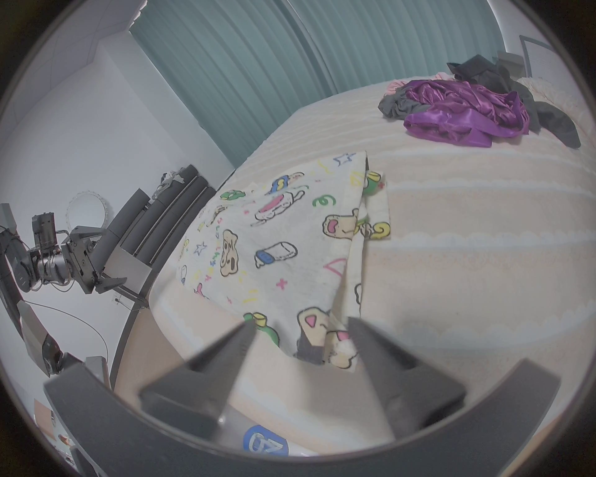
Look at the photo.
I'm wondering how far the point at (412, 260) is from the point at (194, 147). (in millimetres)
2278 millimetres
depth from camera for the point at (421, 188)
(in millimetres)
143 millimetres
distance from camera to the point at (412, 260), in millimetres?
109 millimetres
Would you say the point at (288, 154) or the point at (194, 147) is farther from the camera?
the point at (194, 147)
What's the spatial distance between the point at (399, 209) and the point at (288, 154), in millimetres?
336 millimetres
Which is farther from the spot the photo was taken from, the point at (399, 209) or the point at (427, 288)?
the point at (399, 209)
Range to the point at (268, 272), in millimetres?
126 millimetres
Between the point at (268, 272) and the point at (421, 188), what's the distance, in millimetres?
179 millimetres
